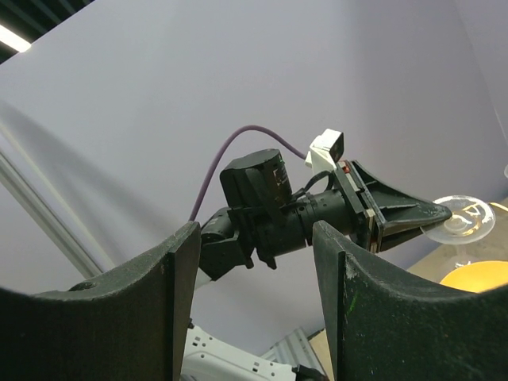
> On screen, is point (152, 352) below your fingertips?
Yes.
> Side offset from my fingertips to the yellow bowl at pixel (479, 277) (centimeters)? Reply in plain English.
It's 18 cm to the right.
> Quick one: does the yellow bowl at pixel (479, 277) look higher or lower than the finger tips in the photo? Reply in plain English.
The yellow bowl at pixel (479, 277) is lower in the photo.
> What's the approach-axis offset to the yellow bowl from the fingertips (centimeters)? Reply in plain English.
Roughly 2 cm ahead of the tips.
